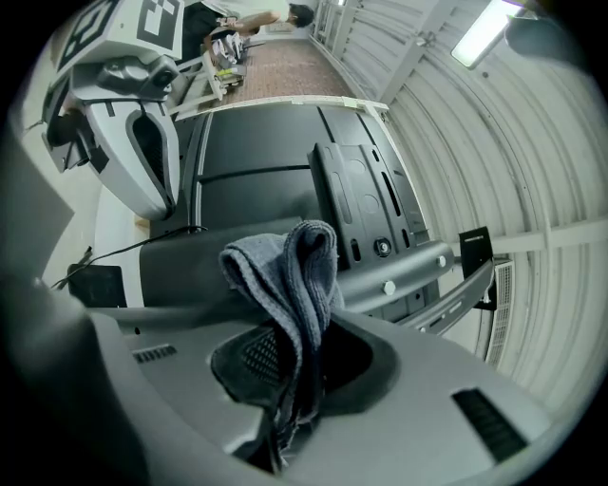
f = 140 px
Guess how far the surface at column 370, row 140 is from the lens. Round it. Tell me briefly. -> Looking through the camera, the surface at column 370, row 140 is about 0.36 m away.
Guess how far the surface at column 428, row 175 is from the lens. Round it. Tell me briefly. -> Looking through the camera, the surface at column 428, row 175 is about 1.24 m away.
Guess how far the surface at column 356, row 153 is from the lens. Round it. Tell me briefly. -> Looking through the camera, the surface at column 356, row 153 is about 0.22 m away.
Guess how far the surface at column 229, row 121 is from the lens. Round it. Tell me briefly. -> Looking through the camera, the surface at column 229, row 121 is about 0.29 m away.
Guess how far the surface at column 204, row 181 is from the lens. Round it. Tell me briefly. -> Looking through the camera, the surface at column 204, row 181 is about 0.25 m away.
